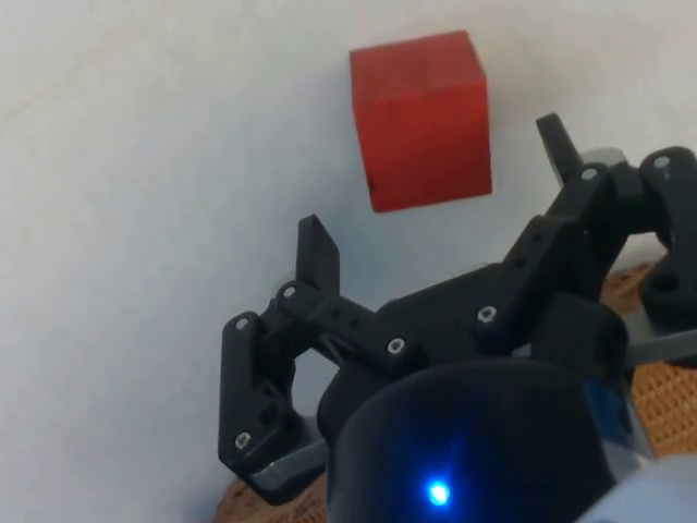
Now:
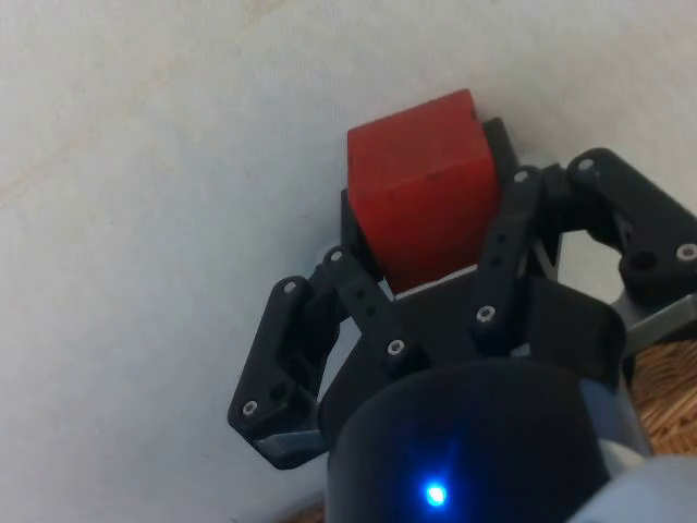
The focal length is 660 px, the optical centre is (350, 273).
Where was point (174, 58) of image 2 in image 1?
out of view
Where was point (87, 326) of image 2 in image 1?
[84, 255]
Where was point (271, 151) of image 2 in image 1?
[269, 84]
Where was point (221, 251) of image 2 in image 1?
[217, 182]
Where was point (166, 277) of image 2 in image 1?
[163, 207]
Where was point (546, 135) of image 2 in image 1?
[521, 78]
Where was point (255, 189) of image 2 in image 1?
[252, 120]
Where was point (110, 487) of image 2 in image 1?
[96, 425]
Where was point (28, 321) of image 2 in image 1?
[28, 249]
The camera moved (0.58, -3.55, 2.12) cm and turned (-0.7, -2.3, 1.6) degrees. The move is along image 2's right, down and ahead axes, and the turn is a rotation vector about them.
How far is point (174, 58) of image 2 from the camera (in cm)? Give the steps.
Same point in image 1: out of view, so can't triangulate
Depth ≈ 24.2 cm
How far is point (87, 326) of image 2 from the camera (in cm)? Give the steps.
Same point in image 1: (84, 255)
Lens distortion: small
With the camera's turn undone = (84, 255) rotated by (0.7, 2.3, -1.6) degrees = (114, 254)
Shift in y = 254 − 326 = -72 px
Pixels from centre = 254 − 273 = -19 px
Depth = (focal length × move down − pixels from centre × move ahead) / shift = (660 × (-3.55) − (-19) × 2.12) / (-72) = (-2343 − (-40.28)) / (-72) = -2302.72 / (-72) = 32.0 cm
